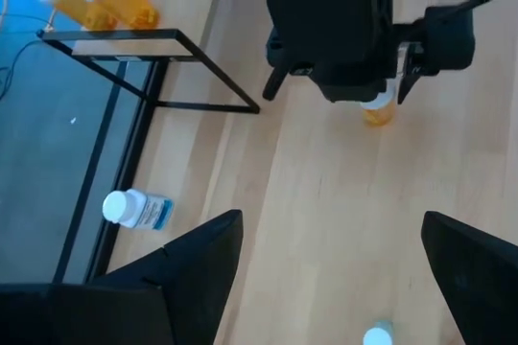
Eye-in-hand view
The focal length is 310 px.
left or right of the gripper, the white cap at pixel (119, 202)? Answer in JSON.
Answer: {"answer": "left"}
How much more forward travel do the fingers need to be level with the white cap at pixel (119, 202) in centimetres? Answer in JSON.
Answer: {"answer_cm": 26.7}
